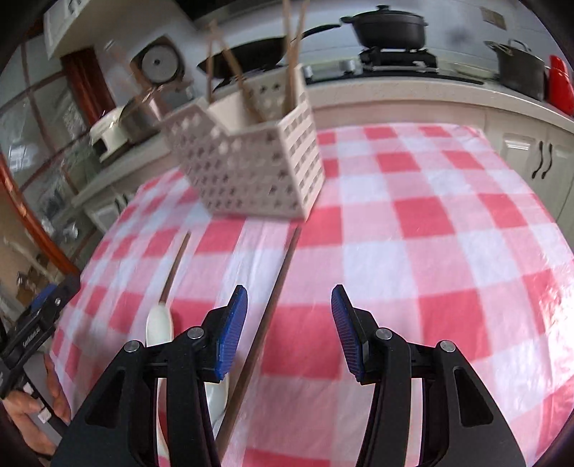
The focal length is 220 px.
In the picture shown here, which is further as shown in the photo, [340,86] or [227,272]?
[340,86]

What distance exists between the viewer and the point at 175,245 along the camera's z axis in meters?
0.268

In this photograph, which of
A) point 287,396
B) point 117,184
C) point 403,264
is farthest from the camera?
point 117,184

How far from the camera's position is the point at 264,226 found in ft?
0.796

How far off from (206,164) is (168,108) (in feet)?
2.289

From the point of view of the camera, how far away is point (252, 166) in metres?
0.195

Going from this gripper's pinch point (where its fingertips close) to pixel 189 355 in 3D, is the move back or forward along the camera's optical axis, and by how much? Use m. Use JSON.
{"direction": "back", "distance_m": 0.065}

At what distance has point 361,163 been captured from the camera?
28.6 cm

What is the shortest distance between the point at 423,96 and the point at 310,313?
1.387ft

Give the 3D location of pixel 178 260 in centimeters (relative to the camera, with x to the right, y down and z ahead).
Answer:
(-13.3, 2.7, 24.4)

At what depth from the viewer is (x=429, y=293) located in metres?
0.139

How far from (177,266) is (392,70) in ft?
2.142

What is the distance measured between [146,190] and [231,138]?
45.6 centimetres

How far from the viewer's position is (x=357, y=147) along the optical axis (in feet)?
1.050

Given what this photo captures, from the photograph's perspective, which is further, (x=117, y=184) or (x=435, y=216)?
(x=117, y=184)

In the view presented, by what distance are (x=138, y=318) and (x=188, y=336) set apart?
0.188 metres

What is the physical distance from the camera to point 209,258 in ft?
0.760

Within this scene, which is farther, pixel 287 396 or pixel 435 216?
pixel 435 216

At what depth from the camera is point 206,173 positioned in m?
0.224

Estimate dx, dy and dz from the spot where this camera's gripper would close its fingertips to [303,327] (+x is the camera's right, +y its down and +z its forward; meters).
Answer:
(0.010, 0.029, 0.023)

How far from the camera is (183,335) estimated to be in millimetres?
73

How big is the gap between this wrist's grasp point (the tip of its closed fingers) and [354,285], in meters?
0.061

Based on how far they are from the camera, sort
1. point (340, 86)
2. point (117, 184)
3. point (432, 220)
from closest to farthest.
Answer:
1. point (432, 220)
2. point (340, 86)
3. point (117, 184)

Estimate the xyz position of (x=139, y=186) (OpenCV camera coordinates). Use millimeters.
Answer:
(-477, -163, 580)

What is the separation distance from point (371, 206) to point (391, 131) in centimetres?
22.5

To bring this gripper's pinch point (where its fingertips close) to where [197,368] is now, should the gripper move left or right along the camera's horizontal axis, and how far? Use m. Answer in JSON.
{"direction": "left", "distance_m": 0.033}

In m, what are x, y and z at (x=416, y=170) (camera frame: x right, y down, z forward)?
(0.166, -0.088, 0.244)
